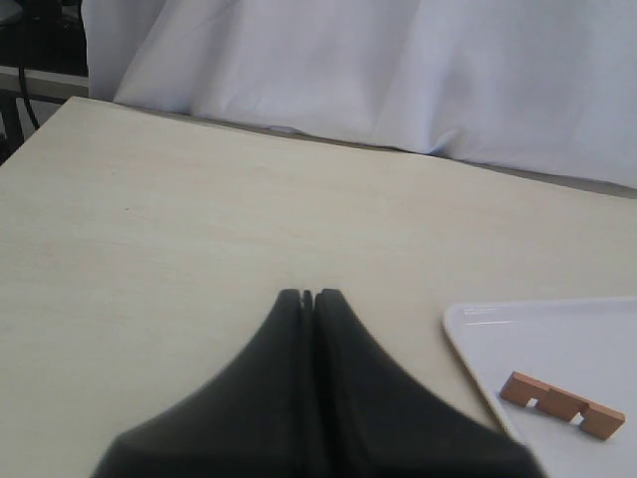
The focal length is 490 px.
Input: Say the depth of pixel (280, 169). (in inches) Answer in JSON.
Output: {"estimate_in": 23.1}
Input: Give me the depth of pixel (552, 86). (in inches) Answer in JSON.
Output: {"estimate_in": 24.8}
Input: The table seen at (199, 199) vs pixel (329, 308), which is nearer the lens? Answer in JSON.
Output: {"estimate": "pixel (329, 308)"}
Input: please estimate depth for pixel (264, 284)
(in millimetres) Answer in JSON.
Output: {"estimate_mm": 409}
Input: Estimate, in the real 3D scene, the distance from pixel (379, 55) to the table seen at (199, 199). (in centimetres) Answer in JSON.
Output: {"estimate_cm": 29.7}
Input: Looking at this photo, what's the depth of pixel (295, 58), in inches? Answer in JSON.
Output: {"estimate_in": 24.3}
